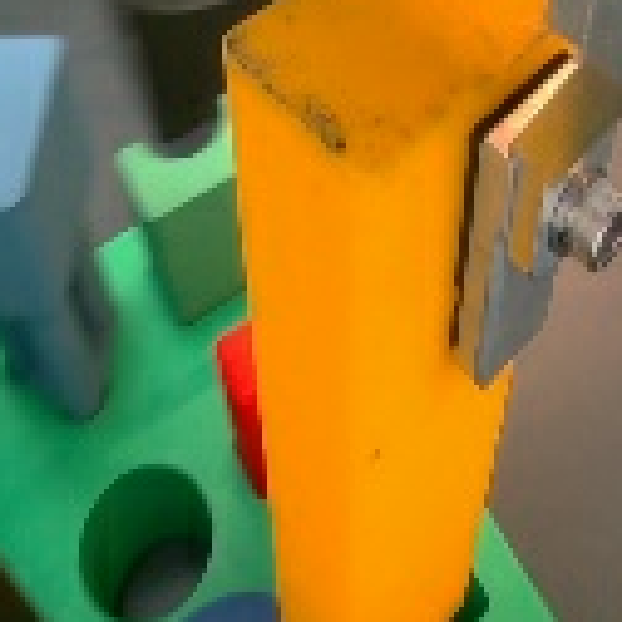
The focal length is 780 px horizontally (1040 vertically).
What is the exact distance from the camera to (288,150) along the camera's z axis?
11.7 cm

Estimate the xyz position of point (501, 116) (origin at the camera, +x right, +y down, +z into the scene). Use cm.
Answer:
(2.9, -2.2, 11.6)

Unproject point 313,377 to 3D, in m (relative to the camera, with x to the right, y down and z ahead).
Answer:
(0.001, 0.009, 0.139)

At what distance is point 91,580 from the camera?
309mm

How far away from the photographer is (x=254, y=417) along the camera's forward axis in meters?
0.272

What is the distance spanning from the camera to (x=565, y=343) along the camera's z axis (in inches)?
15.43

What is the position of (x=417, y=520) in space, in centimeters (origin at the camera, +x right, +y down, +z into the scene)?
(2.4, 3.6, 17.4)

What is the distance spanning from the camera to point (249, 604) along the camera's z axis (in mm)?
233

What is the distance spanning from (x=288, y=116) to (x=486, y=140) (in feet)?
0.093

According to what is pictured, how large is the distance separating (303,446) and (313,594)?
44 mm

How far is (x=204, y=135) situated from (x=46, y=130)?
0.717ft

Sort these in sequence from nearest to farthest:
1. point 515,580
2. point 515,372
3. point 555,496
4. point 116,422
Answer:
point 515,580 → point 116,422 → point 555,496 → point 515,372

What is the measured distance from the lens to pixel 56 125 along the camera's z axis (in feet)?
0.910

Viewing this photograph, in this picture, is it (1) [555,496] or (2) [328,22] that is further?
(1) [555,496]

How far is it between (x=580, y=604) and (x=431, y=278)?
9.49 inches

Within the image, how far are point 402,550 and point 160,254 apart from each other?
0.181 metres

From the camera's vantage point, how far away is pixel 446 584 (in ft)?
0.685

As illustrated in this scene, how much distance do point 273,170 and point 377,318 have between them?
0.024 metres

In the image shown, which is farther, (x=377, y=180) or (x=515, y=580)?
(x=515, y=580)

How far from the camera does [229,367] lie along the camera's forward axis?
0.275 m

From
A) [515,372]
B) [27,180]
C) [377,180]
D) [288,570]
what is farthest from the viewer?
[515,372]

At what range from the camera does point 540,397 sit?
0.377 meters

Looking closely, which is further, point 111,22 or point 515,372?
point 111,22
